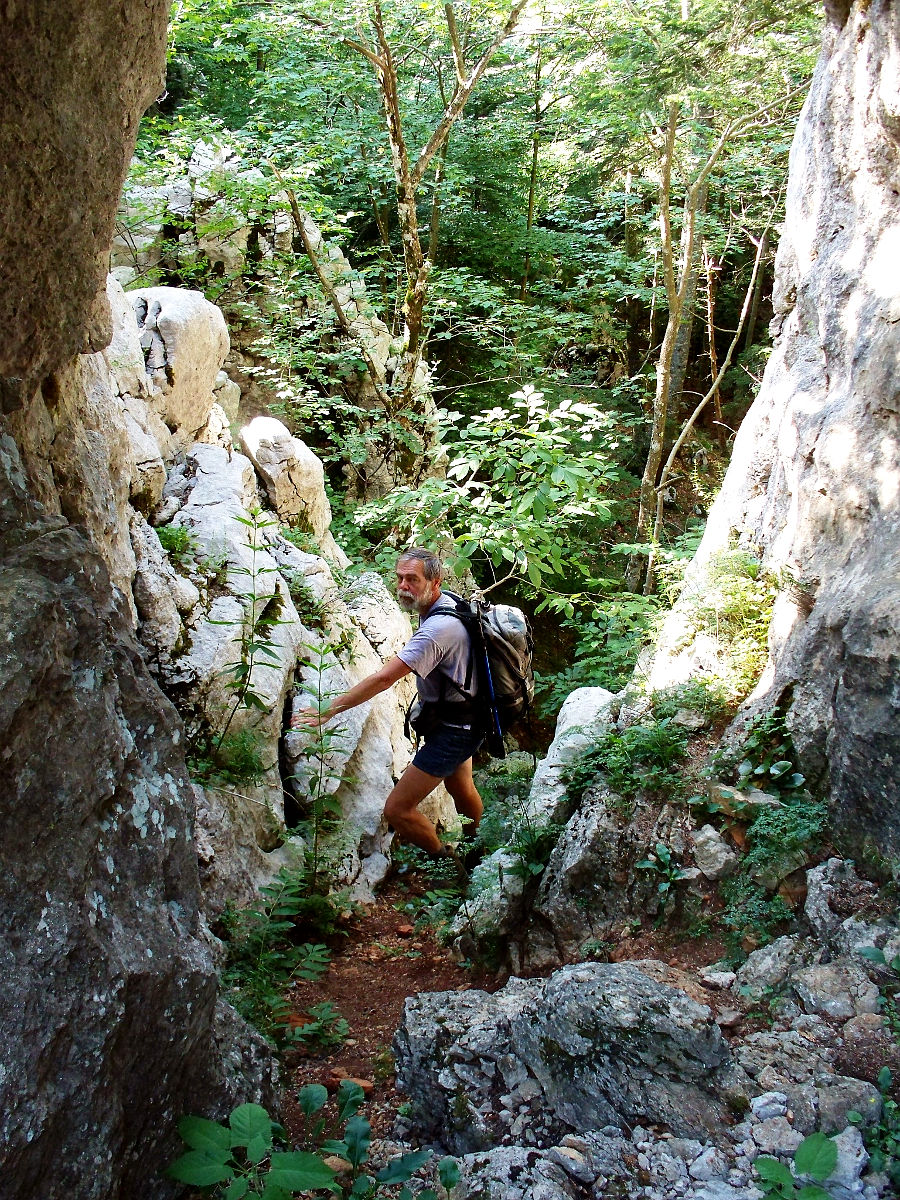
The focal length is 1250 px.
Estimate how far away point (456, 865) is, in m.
4.995
